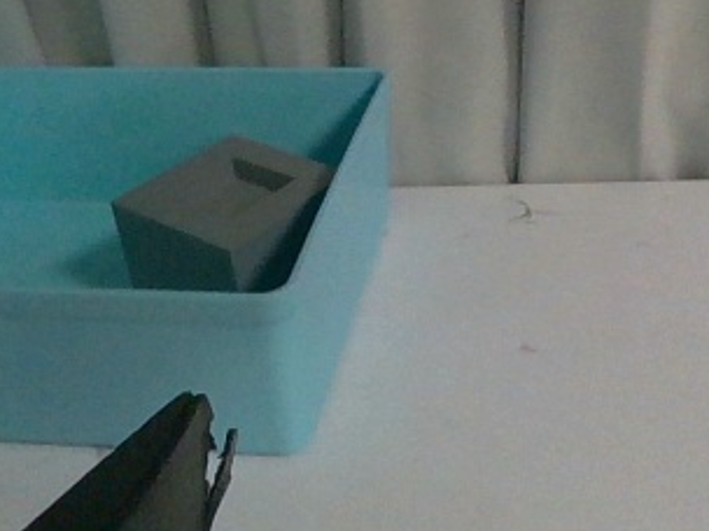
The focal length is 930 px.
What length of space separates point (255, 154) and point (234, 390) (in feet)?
0.532

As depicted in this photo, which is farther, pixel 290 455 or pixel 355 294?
pixel 355 294

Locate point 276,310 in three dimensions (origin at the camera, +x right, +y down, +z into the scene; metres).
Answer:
(-0.031, 0.018, 0.393)

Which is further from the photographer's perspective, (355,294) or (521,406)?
(355,294)

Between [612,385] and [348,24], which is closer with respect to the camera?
[612,385]

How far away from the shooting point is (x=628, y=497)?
16.28 inches

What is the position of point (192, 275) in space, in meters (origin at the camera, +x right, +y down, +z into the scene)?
(-0.082, 0.005, 0.493)

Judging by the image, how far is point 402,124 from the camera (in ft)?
2.038

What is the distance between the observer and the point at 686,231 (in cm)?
57.4

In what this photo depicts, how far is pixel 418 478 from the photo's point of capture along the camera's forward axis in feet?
1.435

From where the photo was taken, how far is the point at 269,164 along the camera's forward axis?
20.69 inches

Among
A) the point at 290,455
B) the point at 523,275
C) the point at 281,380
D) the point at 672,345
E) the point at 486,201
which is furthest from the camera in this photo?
the point at 486,201

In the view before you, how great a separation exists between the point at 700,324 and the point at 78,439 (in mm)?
328

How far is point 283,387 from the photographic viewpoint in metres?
0.423

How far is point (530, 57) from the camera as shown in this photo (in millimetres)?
580

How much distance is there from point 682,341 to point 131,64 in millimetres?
385

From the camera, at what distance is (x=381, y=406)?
1.571 feet

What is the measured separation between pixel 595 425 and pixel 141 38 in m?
0.372

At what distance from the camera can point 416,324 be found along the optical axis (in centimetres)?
52.9

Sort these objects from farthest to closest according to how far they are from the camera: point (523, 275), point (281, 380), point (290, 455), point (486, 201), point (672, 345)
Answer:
point (486, 201) → point (523, 275) → point (672, 345) → point (290, 455) → point (281, 380)

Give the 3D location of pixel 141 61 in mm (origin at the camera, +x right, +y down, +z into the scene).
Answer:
(-137, -133, 616)

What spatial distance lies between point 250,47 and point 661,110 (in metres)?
0.273
